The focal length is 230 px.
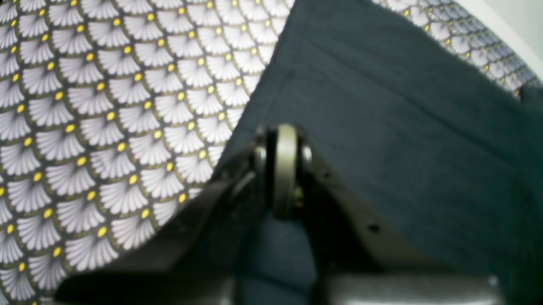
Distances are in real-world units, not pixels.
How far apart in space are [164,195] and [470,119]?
37.7 centimetres

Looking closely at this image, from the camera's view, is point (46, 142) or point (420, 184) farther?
point (420, 184)

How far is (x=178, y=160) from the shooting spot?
190 millimetres

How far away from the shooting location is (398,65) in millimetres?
288

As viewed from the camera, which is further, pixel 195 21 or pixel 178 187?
pixel 195 21

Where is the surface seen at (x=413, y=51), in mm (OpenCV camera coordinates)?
(181, -137, 302)

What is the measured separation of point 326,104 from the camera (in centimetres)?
24.5

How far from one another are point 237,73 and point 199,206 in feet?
0.595

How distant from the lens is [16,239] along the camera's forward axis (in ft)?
0.488

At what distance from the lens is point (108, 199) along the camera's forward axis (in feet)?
0.554

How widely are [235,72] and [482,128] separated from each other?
1.087ft

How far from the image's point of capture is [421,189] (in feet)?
0.838

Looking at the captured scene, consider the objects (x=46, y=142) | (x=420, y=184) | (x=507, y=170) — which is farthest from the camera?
(x=507, y=170)

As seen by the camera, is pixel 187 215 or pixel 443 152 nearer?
pixel 187 215

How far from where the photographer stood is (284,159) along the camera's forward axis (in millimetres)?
99

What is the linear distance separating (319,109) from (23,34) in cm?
25.9

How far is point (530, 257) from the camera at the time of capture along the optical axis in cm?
28.7

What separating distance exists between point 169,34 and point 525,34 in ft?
1.904

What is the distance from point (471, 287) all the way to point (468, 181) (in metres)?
0.313

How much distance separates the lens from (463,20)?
1.156 feet

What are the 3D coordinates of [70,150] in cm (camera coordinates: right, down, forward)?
(-15.3, -0.4, 17.0)

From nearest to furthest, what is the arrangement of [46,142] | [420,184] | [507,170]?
[46,142], [420,184], [507,170]

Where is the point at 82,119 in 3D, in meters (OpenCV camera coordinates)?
(-0.150, -0.027, 0.177)
